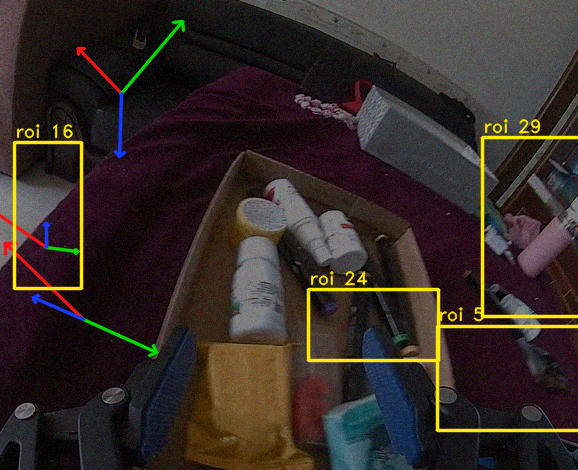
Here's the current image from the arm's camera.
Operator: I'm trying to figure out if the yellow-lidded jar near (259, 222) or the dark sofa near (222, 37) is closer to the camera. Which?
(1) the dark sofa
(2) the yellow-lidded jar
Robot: 2
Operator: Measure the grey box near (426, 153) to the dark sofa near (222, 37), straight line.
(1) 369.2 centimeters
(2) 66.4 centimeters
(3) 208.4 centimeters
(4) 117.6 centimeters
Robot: 4
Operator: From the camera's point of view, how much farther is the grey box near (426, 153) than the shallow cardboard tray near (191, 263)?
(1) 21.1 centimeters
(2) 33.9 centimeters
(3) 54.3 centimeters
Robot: 2
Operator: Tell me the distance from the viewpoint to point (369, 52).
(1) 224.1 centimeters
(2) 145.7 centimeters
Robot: 2
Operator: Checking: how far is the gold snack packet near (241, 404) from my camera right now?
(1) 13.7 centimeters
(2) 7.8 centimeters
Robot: 1
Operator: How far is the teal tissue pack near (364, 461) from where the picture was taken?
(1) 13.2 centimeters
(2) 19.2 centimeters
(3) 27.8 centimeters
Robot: 1
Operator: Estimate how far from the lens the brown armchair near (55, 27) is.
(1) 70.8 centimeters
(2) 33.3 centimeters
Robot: 1
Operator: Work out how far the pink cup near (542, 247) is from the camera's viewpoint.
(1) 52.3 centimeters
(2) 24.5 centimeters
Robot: 1
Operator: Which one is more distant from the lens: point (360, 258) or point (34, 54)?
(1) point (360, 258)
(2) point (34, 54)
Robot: 2
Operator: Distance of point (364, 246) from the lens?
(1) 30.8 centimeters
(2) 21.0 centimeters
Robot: 1
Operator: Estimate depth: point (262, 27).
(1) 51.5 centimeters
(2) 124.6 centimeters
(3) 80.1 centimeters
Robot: 2
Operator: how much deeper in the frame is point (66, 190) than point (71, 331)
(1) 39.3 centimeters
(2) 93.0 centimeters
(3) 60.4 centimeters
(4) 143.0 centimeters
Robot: 2
